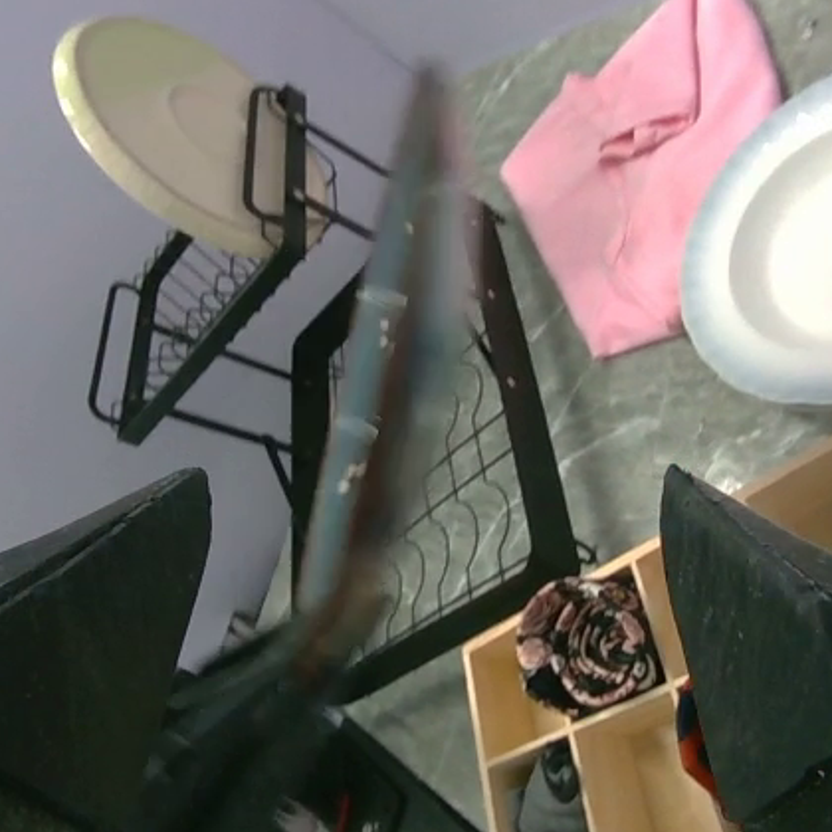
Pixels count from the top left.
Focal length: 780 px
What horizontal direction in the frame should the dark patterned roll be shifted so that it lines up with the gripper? left
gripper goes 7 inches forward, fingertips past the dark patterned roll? yes
